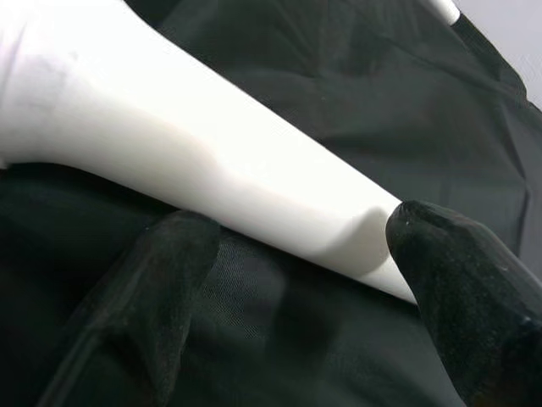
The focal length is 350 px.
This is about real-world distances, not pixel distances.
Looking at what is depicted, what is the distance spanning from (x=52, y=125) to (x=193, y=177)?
31 mm

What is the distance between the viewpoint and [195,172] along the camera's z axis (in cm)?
8.4

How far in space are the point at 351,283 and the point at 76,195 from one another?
9.5 cm

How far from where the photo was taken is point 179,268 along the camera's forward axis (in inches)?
2.86

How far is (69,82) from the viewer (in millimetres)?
65

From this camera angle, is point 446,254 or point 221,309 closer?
point 446,254

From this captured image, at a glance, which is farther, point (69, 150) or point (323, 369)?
point (323, 369)

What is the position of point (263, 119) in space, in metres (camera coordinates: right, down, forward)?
(-0.002, -0.023, 0.094)

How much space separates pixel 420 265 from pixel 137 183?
0.071m

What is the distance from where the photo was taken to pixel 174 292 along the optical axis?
0.228 ft

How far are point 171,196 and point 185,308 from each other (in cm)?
2.9

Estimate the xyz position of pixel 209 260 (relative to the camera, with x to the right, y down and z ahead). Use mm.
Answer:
(-16, 15, 87)

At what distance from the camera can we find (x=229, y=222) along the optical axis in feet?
0.318

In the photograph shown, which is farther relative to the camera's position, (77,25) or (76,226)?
(76,226)

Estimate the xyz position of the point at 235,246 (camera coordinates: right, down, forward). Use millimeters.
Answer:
(-12, 14, 113)

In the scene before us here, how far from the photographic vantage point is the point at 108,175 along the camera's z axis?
83 mm

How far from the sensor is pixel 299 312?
0.116 m

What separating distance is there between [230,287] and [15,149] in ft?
0.219

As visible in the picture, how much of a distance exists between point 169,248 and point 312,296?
0.210 feet

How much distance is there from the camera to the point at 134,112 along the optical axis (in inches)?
2.89

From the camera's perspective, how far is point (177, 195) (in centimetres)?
8.8
